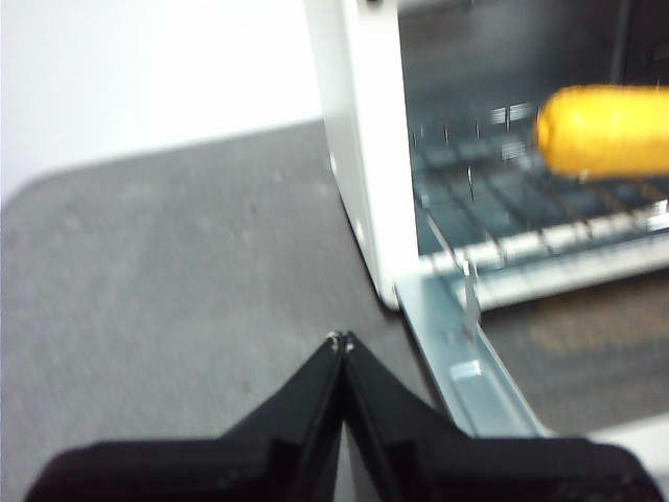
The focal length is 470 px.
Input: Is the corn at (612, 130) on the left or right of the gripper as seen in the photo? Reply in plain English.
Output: Confirmed: right.
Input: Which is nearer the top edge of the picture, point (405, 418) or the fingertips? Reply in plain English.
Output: The fingertips are closer to the top edge than point (405, 418).
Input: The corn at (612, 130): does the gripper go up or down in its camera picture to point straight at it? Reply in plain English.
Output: It's up.
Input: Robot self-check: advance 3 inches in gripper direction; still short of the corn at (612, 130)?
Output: Yes
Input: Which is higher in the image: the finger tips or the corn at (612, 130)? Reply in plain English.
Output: In the image, the corn at (612, 130) appears higher than the finger tips.
